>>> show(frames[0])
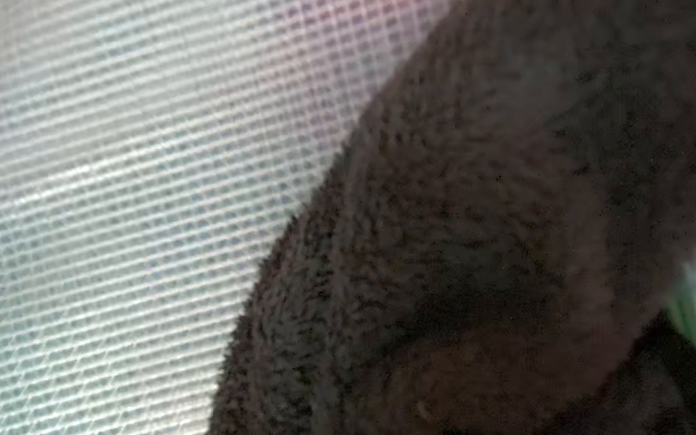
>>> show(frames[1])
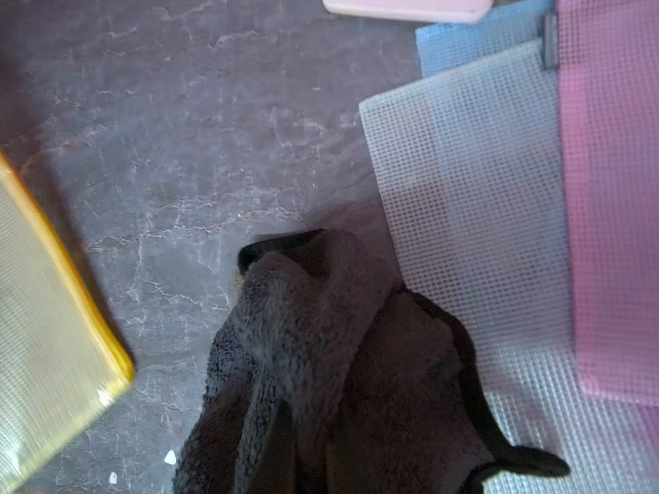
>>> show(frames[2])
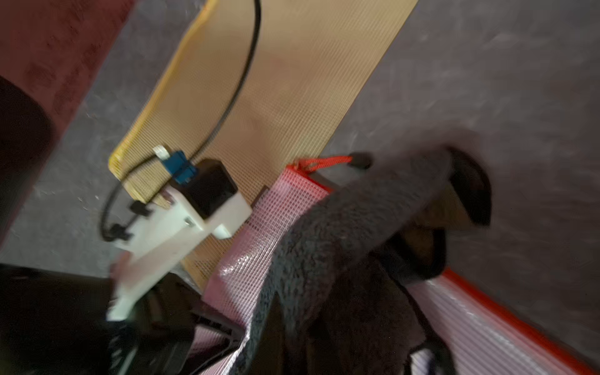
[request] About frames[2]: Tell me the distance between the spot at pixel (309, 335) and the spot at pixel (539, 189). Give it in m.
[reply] 0.178 metres.
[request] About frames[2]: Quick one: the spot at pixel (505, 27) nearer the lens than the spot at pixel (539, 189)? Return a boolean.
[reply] False
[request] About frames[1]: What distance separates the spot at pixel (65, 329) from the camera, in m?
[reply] 0.216 metres.
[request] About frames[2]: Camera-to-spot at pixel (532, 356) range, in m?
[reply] 0.127 metres.
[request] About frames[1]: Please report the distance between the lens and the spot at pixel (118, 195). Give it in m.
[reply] 0.228 metres.
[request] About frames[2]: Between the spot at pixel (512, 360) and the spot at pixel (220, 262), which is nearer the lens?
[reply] The spot at pixel (512, 360).
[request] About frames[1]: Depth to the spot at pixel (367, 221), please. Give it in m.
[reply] 0.190 metres.
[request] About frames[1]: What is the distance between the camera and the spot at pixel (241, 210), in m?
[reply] 0.207 metres.
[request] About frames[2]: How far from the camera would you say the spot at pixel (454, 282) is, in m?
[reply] 0.144 metres.
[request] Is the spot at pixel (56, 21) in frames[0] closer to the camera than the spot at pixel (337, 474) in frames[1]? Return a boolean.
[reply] False
